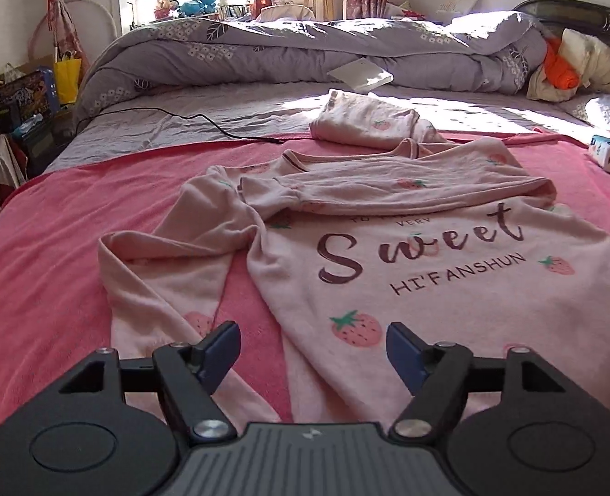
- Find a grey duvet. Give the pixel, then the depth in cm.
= (313, 56), 93.1 centimeters
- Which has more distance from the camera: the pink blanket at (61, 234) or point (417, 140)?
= point (417, 140)
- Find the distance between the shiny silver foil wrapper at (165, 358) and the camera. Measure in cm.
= Shiny silver foil wrapper not found
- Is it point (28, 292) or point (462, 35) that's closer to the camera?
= point (28, 292)
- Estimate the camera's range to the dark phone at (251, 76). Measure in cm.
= No dark phone in this image
